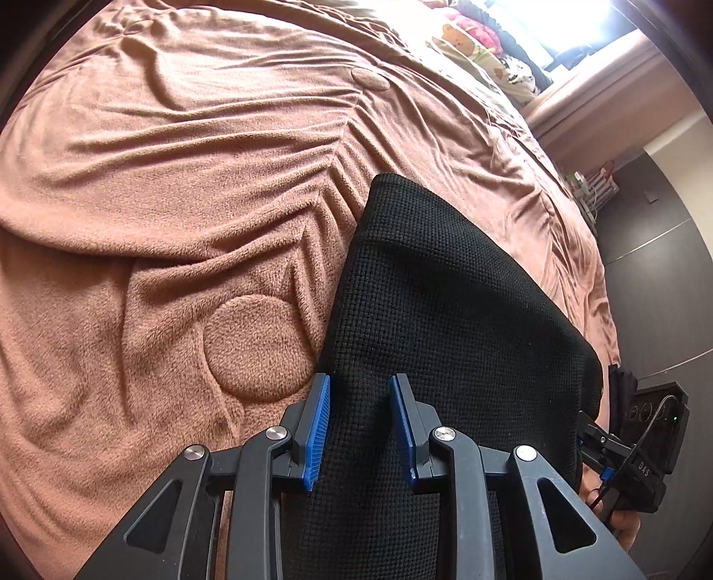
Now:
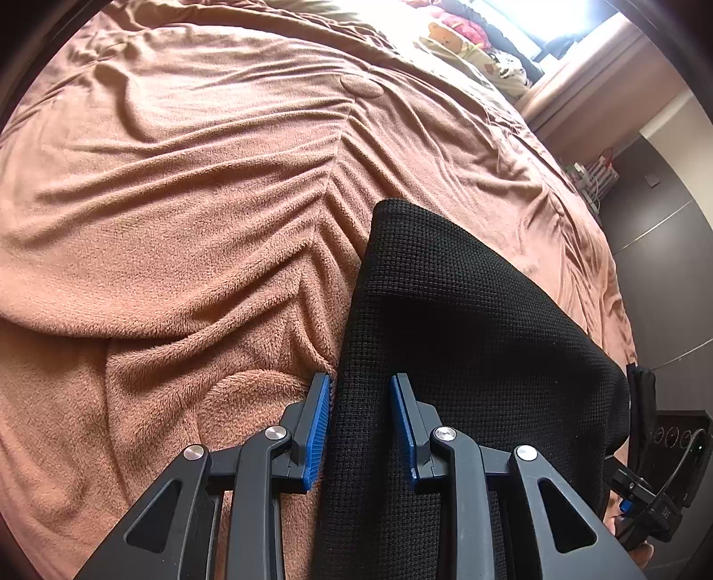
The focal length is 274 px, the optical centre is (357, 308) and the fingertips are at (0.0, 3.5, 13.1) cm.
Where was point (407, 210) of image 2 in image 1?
[402, 182]
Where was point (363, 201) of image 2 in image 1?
[362, 176]
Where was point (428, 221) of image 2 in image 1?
[419, 192]
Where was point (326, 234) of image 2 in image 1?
[328, 197]
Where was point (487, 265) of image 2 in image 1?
[471, 237]
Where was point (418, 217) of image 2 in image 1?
[411, 189]
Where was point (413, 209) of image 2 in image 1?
[407, 182]
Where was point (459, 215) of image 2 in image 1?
[448, 198]
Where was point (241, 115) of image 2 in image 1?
[260, 95]
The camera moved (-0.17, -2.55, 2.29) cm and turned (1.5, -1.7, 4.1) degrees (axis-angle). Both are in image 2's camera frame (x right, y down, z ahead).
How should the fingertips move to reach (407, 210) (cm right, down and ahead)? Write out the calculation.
Same point in image 1: (402, 182)
Lens distortion: too large to triangulate
Depth by eye ~ 13.8 cm
Right of the camera ~ 2.7 cm
Down from the camera ~ -5.2 cm
From the fingertips = (right, down, depth) - fingertips = (2.7, -5.2, 13.8) - (0.0, 3.5, 13.1) = (2.7, -8.7, 0.7) cm
Between the fingers? no
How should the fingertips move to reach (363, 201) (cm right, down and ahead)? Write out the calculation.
Same point in image 1: (362, 176)
Lens distortion: too large to triangulate
Depth by eye ~ 17.3 cm
Right of the camera ~ 0.4 cm
Down from the camera ~ -7.1 cm
From the fingertips = (right, down, depth) - fingertips = (0.4, -7.1, 17.3) - (0.0, 3.5, 13.1) = (0.4, -10.6, 4.2) cm
Between the fingers? no
